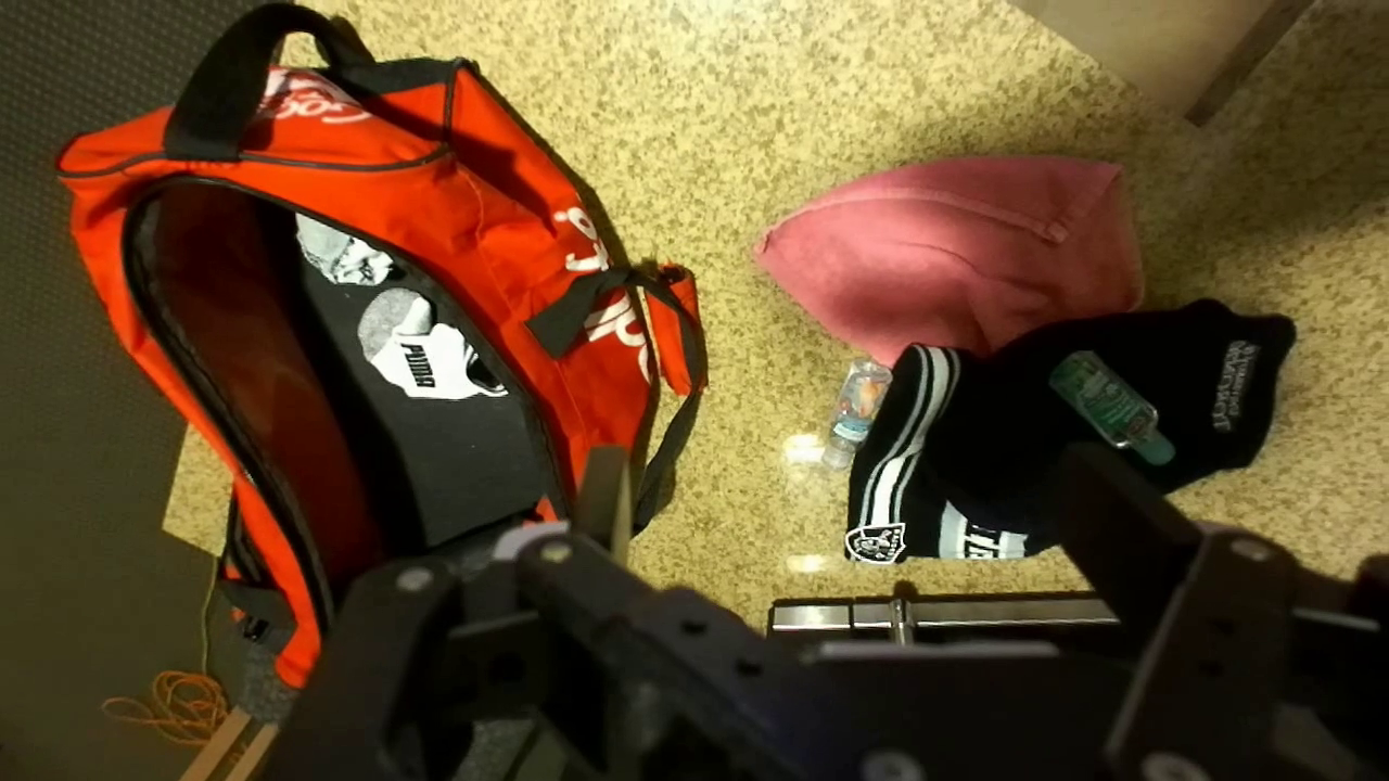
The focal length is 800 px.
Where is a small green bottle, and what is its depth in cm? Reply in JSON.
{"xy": [1108, 397], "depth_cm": 58.8}
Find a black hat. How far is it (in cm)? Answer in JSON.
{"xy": [1010, 435], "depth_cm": 62.2}
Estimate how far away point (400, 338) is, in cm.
65.6
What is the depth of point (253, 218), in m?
0.66
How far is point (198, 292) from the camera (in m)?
0.58
